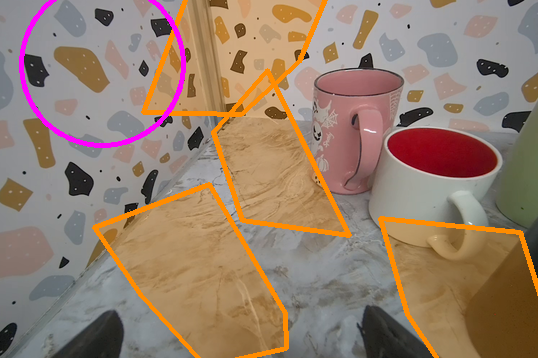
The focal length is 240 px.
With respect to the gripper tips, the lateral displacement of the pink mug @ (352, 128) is eleven centimetres right.
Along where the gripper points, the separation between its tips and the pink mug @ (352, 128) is seventeen centimetres.
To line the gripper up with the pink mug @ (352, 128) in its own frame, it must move three centimetres up.
